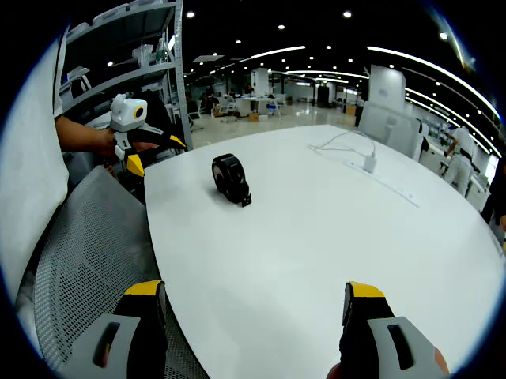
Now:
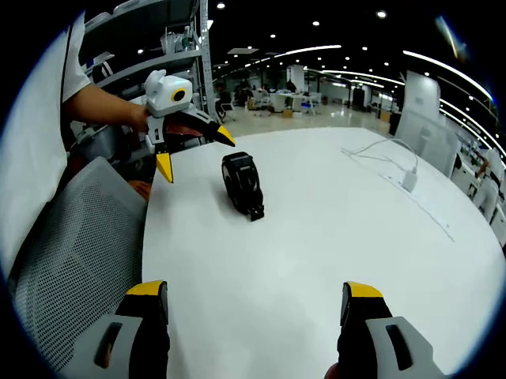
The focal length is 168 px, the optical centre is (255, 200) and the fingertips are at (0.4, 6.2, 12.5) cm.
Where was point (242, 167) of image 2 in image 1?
[231, 165]
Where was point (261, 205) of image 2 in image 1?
[248, 194]
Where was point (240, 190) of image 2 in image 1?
[231, 183]
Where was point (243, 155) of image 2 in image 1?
[230, 155]
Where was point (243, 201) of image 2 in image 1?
[234, 192]
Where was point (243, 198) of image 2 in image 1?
[234, 189]
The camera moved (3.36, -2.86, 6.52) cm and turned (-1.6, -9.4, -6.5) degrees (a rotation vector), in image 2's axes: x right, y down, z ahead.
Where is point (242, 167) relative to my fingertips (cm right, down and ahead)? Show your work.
In image 1: (231, 165)
Lens distortion: small
Corrected for the turn = (231, 165) rotated by (1.6, 9.4, 6.5) degrees = (263, 159)
Shift in x = 263 - 242 = 21 px
Pixels from centre = 263 - 255 = 8 px
Depth = (focal length × move right - pixels from centre × move ahead) / shift = (168 × 3.36 - 8 × 6.52) / 21 = (564.48 - 52.16) / 21 = 512.32 / 21 = 24.4 cm
Right of the camera = (x - centre x) × depth / focal length = (242 - 255) × 24.4 / 168 = -1.9 cm
Down from the camera = (y - centre y) × depth / focal length = (167 - 200) × 24.4 / 168 = -4.8 cm
Offset = (right, down, depth) - fingertips = (-1.9, -4.8, 24.4) - (0.4, 6.2, 12.5) = (-2.3, -11.0, 11.9) cm
Between the fingers? no
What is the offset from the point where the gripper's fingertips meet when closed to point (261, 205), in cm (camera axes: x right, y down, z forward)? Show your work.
In image 1: (248, 194)
Lens distortion: small
Corrected for the turn = (248, 194) rotated by (1.6, 9.4, 6.5) degrees = (277, 190)
Shift in x = 277 - 261 = 16 px
Pixels from centre = 277 - 255 = 22 px
Depth = (focal length × move right - pixels from centre × move ahead) / shift = (168 × 3.36 - 22 × 6.52) / 16 = (564.48 - 143.44) / 16 = 421.04 / 16 = 26.3 cm
Right of the camera = (x - centre x) × depth / focal length = (261 - 255) × 26.3 / 168 = 0.9 cm
Down from the camera = (y - centre y) × depth / focal length = (205 - 200) × 26.3 / 168 = 0.8 cm
Offset = (right, down, depth) - fingertips = (0.9, 0.8, 26.3) - (0.4, 6.2, 12.5) = (0.5, -5.4, 13.8) cm
Between the fingers? no
